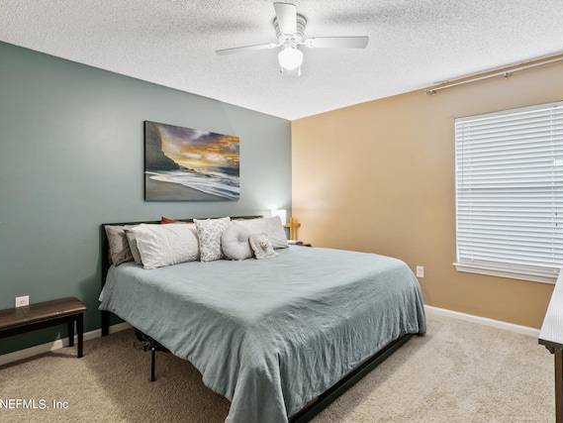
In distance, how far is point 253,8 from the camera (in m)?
2.02

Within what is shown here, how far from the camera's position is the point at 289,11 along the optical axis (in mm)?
1800

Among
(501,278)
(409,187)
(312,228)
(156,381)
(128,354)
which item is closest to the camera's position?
(156,381)

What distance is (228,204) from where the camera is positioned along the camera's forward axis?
4000 millimetres

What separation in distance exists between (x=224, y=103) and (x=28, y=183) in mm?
2277

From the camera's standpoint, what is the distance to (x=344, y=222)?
424 cm

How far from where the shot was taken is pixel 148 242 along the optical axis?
2622 millimetres

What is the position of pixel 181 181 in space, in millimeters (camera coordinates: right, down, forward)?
(-1129, -336, 3472)

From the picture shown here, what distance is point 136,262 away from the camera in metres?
2.74

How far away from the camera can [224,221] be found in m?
3.22

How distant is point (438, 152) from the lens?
341 cm

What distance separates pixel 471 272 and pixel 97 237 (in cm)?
374

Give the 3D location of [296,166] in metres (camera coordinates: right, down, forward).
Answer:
(0.23, -0.70, 4.85)

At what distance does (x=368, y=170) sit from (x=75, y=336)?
360 centimetres

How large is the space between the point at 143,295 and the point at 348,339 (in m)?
1.48

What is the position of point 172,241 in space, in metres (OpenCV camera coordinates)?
(-0.98, 0.27, 2.77)

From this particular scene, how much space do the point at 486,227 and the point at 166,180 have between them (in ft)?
11.0

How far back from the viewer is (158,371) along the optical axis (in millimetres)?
2281

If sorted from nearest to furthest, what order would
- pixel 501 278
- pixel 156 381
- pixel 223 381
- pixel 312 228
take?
pixel 223 381 < pixel 156 381 < pixel 501 278 < pixel 312 228

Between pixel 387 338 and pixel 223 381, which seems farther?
pixel 387 338

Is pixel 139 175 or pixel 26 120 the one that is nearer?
pixel 26 120

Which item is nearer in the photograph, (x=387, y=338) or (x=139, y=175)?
(x=387, y=338)

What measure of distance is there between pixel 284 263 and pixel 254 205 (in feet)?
5.53
